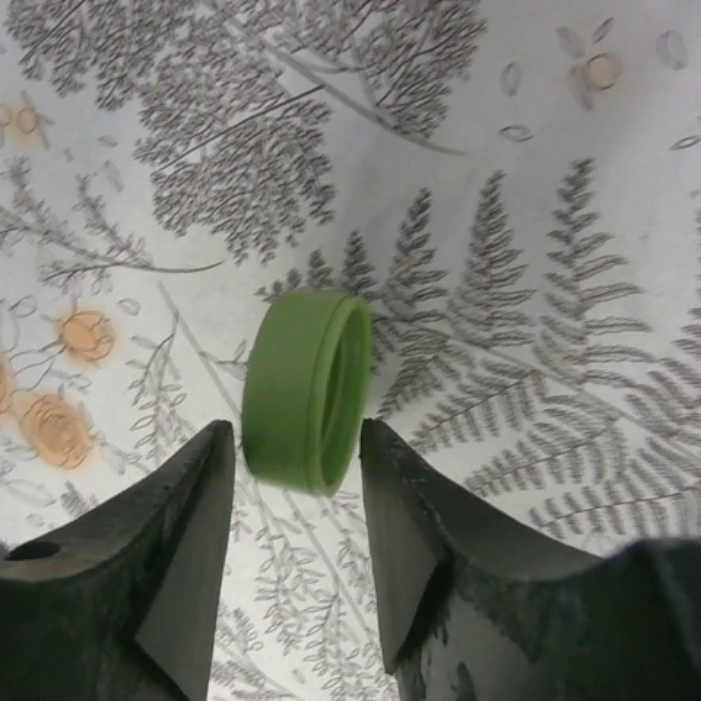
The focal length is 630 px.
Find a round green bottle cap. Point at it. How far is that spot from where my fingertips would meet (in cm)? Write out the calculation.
Where the fingertips would meet: at (296, 435), depth ≈ 14.9 cm
Round green bottle cap: at (308, 365), depth ≈ 13.4 cm
Forward = object depth − fingertip depth = 13.4 − 14.9 = -1.5 cm
Right of the fingertips ≈ 0.3 cm
Down from the fingertips ≈ -1.7 cm
Distance = √(forward² + right² + down²) = √((-1.5)² + 0.3² + (-1.7)²) = 2.3 cm
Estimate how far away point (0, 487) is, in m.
0.236
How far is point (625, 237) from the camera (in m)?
0.149
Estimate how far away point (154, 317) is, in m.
0.195
